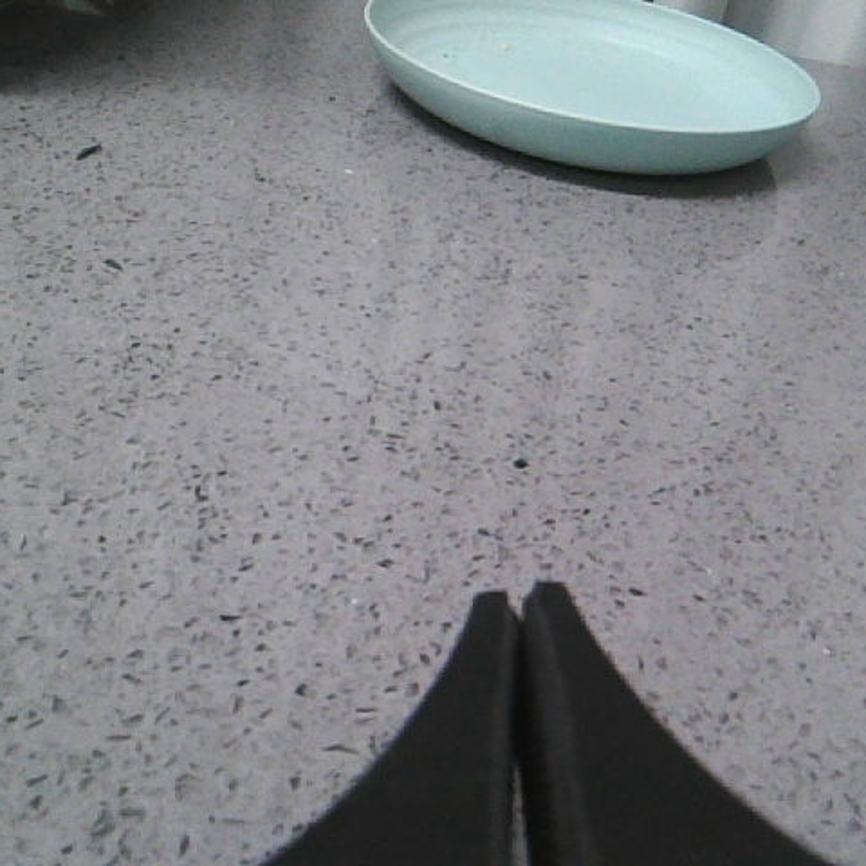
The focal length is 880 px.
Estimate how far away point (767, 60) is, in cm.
43.8
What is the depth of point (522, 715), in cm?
8.9
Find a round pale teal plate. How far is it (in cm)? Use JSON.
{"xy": [616, 85], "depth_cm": 43.7}
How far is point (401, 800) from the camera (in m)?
0.069
